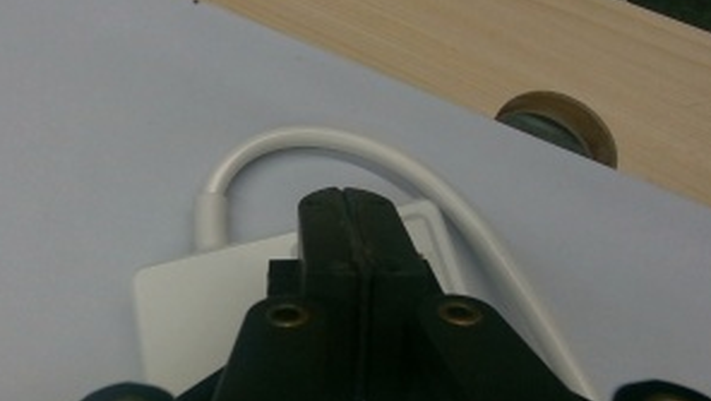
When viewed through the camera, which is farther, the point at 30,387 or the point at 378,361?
the point at 30,387

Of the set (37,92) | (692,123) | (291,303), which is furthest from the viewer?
(692,123)

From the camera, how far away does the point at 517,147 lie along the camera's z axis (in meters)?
0.180

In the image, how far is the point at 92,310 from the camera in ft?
0.484

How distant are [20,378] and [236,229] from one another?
0.075m

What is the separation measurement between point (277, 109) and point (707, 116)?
168mm

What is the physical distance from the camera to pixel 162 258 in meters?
0.155

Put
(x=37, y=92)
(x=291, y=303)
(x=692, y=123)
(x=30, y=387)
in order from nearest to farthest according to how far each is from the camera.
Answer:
1. (x=291, y=303)
2. (x=30, y=387)
3. (x=37, y=92)
4. (x=692, y=123)

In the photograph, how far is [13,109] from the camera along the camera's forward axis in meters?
0.166

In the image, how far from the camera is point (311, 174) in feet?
0.552

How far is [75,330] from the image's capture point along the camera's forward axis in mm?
145

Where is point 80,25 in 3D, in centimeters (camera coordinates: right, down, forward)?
(-10.1, -6.4, 18.0)

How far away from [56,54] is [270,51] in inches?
3.02

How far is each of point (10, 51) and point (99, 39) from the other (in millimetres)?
32

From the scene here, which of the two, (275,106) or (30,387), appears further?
(275,106)

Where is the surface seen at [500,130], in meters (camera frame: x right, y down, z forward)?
(0.048, -0.023, 0.181)

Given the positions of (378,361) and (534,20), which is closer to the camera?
(378,361)

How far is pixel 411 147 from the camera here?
0.177m

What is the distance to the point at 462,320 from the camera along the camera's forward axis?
7.4 cm

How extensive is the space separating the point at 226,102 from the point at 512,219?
102 millimetres

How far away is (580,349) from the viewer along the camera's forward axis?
160mm

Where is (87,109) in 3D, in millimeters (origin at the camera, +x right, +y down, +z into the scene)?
(-92, -31, 169)

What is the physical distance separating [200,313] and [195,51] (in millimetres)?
100
